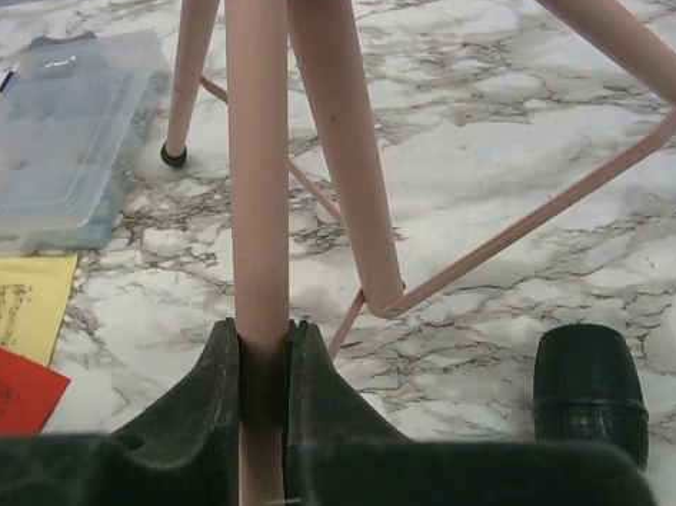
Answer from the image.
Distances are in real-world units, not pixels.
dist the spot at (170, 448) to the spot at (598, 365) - 22 cm
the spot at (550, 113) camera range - 38 cm
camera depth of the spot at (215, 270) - 36 cm
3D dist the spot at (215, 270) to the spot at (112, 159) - 12 cm
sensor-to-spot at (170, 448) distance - 7 cm
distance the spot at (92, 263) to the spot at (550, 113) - 33 cm
